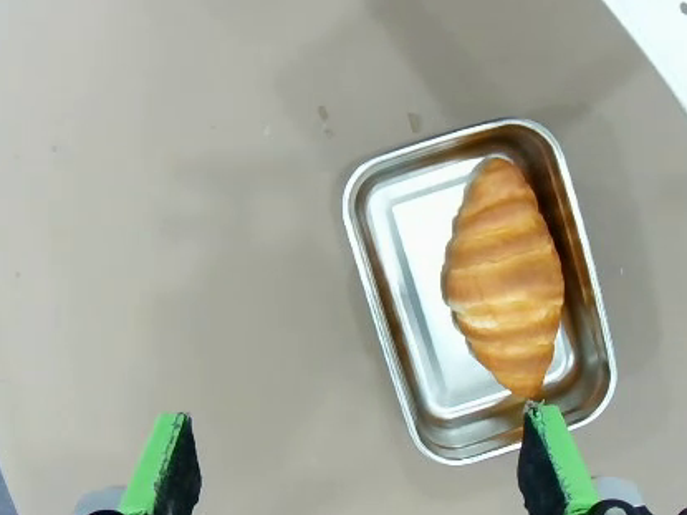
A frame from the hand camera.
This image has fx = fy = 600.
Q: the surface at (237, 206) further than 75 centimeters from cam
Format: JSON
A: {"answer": false}
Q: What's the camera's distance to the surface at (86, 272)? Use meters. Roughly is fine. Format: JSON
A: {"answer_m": 0.39}
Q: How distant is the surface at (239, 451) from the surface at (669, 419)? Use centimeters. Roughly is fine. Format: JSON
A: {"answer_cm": 31}
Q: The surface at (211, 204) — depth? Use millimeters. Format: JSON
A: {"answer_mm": 379}
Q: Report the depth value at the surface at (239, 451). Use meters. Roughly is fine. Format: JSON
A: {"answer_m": 0.39}
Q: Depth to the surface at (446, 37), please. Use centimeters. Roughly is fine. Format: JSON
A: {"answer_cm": 36}
